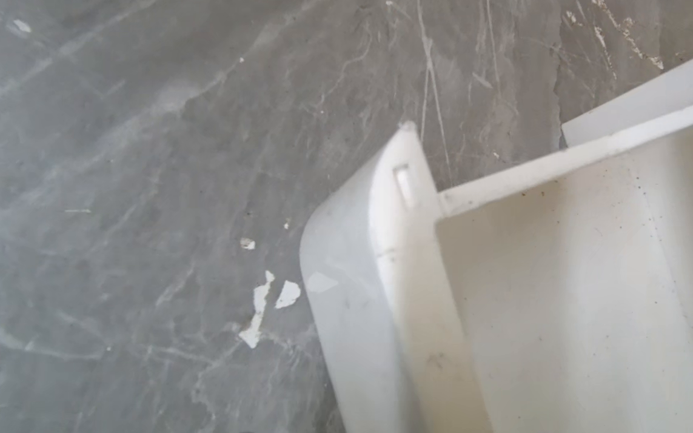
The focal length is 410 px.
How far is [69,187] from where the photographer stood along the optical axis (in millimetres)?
129

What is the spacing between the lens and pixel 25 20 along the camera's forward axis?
13.2 centimetres

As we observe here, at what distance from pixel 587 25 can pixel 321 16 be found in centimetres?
15.3

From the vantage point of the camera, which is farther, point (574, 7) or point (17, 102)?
point (574, 7)

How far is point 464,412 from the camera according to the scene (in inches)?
3.12

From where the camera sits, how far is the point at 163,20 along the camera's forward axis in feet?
0.475

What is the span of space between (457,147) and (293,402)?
0.380 feet

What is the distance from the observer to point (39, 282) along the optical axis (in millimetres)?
124

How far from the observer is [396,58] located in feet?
0.566

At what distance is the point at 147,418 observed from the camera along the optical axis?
0.126m

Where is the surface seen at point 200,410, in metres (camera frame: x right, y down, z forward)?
(-0.044, 0.056, 0.131)

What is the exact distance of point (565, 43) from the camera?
20.7cm

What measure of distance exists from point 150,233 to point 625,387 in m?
0.215

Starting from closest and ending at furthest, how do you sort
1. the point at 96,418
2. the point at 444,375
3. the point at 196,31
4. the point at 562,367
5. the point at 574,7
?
the point at 444,375
the point at 96,418
the point at 196,31
the point at 562,367
the point at 574,7

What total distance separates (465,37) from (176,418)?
0.181m

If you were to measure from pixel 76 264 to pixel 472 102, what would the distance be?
159mm

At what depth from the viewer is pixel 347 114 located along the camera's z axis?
0.161 m

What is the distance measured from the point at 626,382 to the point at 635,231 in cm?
6.9

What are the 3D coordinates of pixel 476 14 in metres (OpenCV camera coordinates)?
(0.063, -0.089, 0.190)

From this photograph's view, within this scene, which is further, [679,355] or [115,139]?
[679,355]

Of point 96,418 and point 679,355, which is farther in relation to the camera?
point 679,355

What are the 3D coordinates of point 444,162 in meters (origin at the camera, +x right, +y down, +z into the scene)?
(0.043, -0.022, 0.173)

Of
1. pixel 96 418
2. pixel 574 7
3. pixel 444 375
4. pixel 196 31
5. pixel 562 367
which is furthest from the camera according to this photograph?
pixel 574 7
